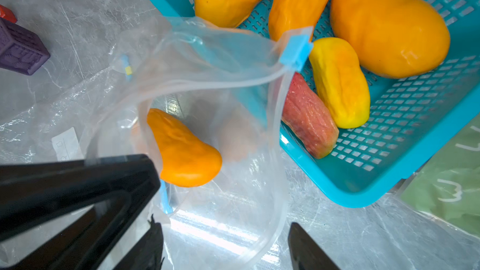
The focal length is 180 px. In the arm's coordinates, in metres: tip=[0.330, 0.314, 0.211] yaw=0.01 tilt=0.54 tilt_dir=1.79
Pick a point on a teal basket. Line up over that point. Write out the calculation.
Teal basket: at (424, 106)
Spot straight below the gripper: (241, 172)
Offset right in the picture ~ 0.196 m
Offset up in the picture ~ 0.081 m
Picture right, in the arm's axes = (cos(yaw), sin(yaw)) = (cos(0.01), sin(0.01)) = (1.000, 0.010)
Picture up, in the arm's axes = (-sin(yaw), cos(yaw)) = (-0.010, 1.000)
Move = offset right * picture right + offset up * picture up = 0.196 * (1.000, 0.010) + 0.081 * (-0.010, 1.000) = (0.195, 0.083) m
Goal = tip + move = (0.330, 0.314) + (0.195, 0.083) = (0.525, 0.397) m
Length of the move = sqrt(0.195**2 + 0.083**2) = 0.212 m
Lined up already (within 0.02 m)? 0.212 >= 0.02, so no
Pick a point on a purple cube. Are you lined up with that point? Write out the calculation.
Purple cube: at (20, 60)
Spot straight below the gripper: (241, 172)
Offset right in the picture ~ -0.377 m
Offset up in the picture ~ 0.175 m
Picture right, in the arm's axes = (cos(yaw), sin(yaw)) = (cos(0.01), sin(0.01)) = (1.000, 0.010)
Picture up, in the arm's axes = (-sin(yaw), cos(yaw)) = (-0.010, 1.000)
Move = offset right * picture right + offset up * picture up = -0.377 * (1.000, 0.010) + 0.175 * (-0.010, 1.000) = (-0.379, 0.171) m
Goal = tip + move = (0.330, 0.314) + (-0.379, 0.171) = (-0.049, 0.485) m
Length of the move = sqrt((-0.379)**2 + 0.171**2) = 0.416 m
Lined up (within 0.02 m)? 0.416 >= 0.02, so no
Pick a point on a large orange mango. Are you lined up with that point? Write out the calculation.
Large orange mango: at (394, 29)
Spot straight below the gripper: (241, 172)
Offset right in the picture ~ 0.178 m
Offset up in the picture ~ 0.167 m
Picture right, in the arm's axes = (cos(yaw), sin(yaw)) = (cos(0.01), sin(0.01)) = (1.000, 0.010)
Picture up, in the arm's axes = (-sin(yaw), cos(yaw)) = (-0.010, 1.000)
Move = offset right * picture right + offset up * picture up = 0.178 * (1.000, 0.010) + 0.167 * (-0.010, 1.000) = (0.176, 0.169) m
Goal = tip + move = (0.330, 0.314) + (0.176, 0.169) = (0.506, 0.483) m
Length of the move = sqrt(0.176**2 + 0.169**2) = 0.244 m
Lined up (within 0.02 m)? 0.244 >= 0.02, so no
